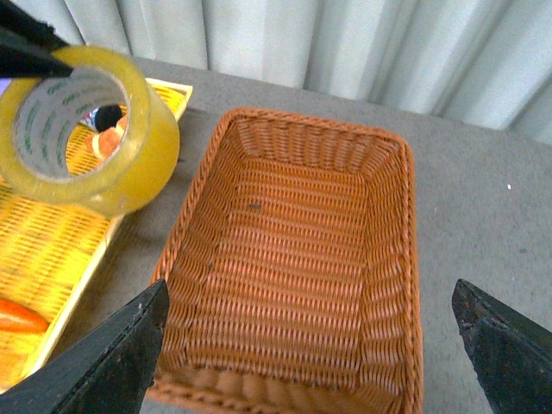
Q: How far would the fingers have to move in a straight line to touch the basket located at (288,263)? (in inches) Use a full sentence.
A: Measured at the fingertips, my distance to the basket located at (288,263) is 11.3 inches.
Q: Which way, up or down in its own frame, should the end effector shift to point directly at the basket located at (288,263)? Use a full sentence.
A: To aim directly at the basket located at (288,263), the end effector must shift, in its own frame, down.
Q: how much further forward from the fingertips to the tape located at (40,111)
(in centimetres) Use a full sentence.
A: The approach-axis offset between the TCP and the tape located at (40,111) is 16.1 centimetres.
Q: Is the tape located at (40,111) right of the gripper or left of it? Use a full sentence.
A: Aligning the TCP with the tape located at (40,111) requires a shift to the left.
